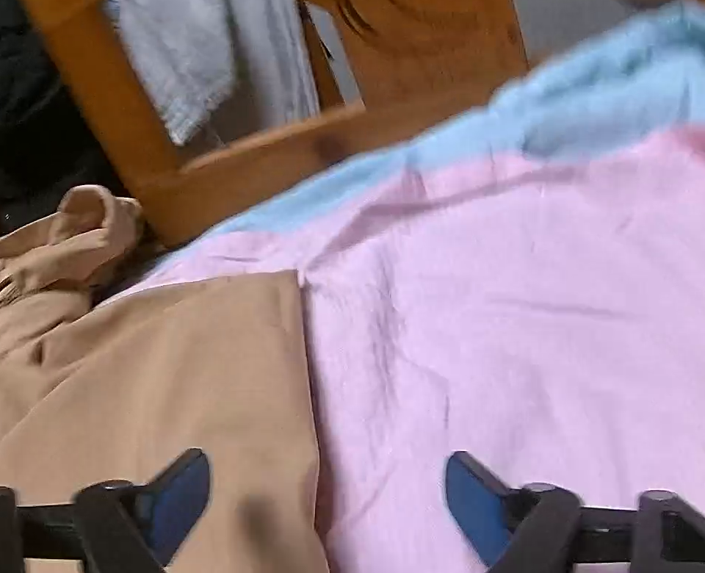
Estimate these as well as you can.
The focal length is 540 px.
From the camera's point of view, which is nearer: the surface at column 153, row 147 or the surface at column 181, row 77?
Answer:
the surface at column 153, row 147
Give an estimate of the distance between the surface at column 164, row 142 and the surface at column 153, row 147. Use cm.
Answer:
1.0 cm
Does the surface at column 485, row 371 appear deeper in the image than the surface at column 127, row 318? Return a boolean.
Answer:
false
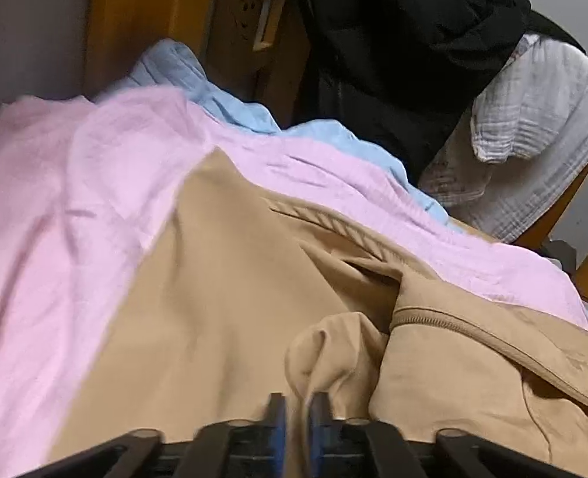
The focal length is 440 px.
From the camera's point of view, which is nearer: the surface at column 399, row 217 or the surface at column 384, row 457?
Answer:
the surface at column 384, row 457
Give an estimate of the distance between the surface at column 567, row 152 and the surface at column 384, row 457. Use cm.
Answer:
85.2 cm
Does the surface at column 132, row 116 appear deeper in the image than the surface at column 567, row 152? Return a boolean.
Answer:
false
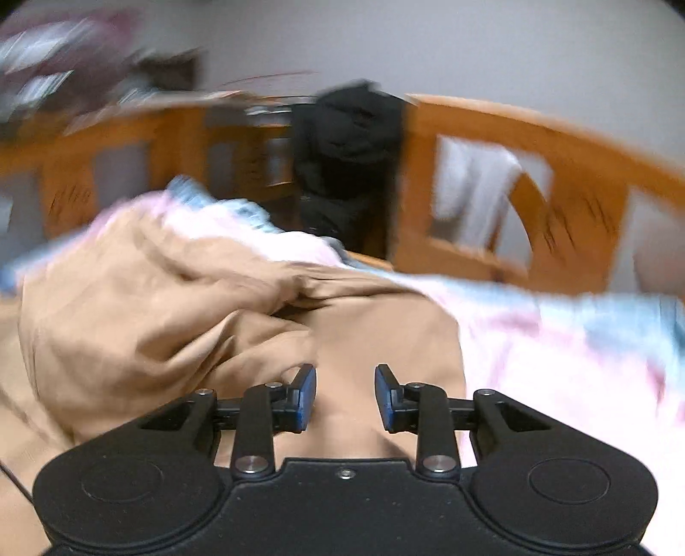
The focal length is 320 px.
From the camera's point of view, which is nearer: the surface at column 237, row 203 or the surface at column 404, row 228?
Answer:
the surface at column 404, row 228
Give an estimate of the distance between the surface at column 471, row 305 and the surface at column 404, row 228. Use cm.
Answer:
17.0 cm
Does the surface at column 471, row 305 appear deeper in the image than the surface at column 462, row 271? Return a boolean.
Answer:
false
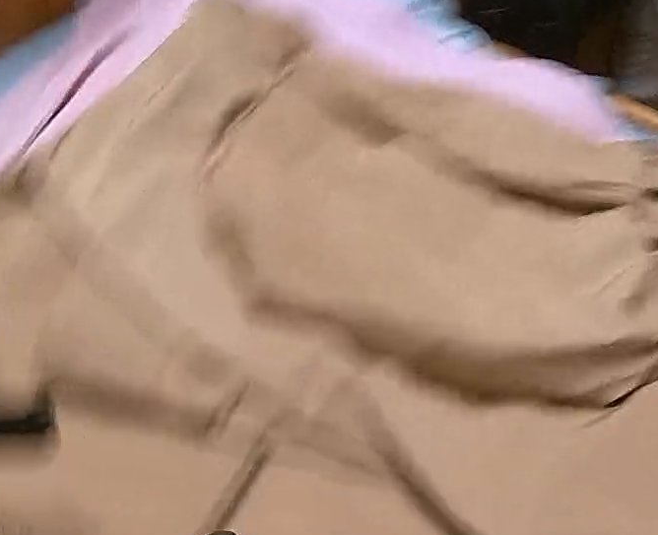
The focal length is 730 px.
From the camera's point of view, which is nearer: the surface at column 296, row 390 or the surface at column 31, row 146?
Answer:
the surface at column 296, row 390
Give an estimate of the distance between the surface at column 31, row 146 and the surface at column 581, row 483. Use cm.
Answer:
44.1 cm
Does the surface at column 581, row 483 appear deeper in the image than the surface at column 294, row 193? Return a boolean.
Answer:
false
